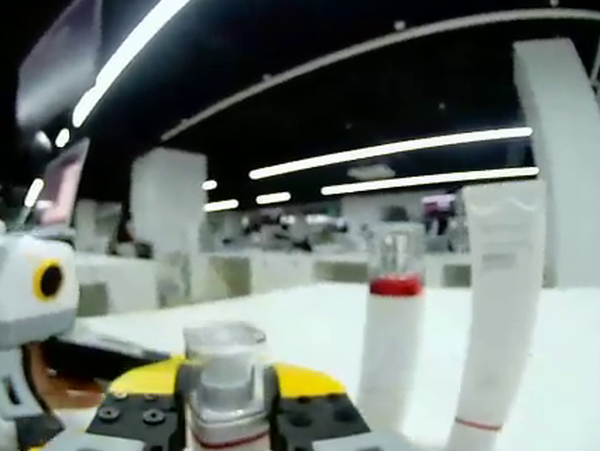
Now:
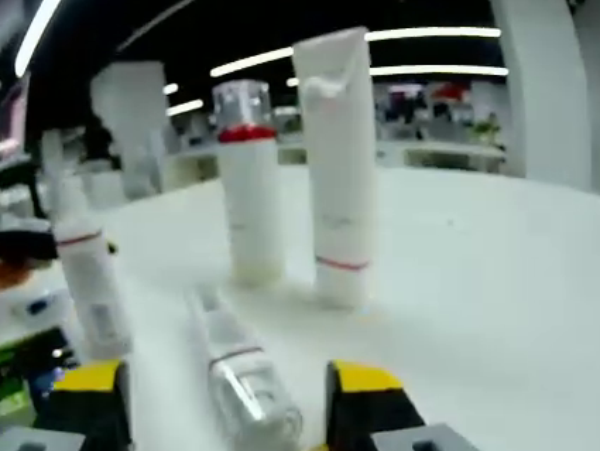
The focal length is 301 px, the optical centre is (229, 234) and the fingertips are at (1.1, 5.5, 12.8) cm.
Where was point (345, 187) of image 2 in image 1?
[502, 347]
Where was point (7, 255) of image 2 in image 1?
[71, 369]
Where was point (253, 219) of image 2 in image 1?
[395, 383]
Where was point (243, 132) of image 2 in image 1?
[402, 285]
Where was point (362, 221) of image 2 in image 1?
[510, 382]
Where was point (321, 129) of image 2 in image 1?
[492, 287]
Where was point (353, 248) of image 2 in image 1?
[500, 409]
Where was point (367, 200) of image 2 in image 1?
[523, 363]
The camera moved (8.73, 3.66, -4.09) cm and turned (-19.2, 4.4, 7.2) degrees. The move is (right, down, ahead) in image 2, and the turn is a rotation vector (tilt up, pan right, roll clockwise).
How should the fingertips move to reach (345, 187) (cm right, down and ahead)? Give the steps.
Match in image 1: (502, 347)
Lens distortion: too large to triangulate
Depth by eye ≈ 17.3 cm
Right of the camera ≈ 7.1 cm
Down from the camera ≈ -2.9 cm
Offset = (right, down, depth) - fingertips = (7.1, -2.9, 17.3) - (1.1, 5.5, 12.8) = (6.0, -8.4, 4.5) cm
Between the fingers? no
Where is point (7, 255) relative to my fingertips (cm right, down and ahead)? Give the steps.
Match in image 1: (71, 369)
Lens distortion: too large to triangulate
Depth by eye ≈ 22.6 cm
Right of the camera ≈ -20.8 cm
Down from the camera ≈ 2.0 cm
Offset = (right, down, depth) - fingertips = (-20.8, 2.0, 22.6) - (1.1, 5.5, 12.8) = (-21.9, -3.5, 9.8) cm
Between the fingers? no
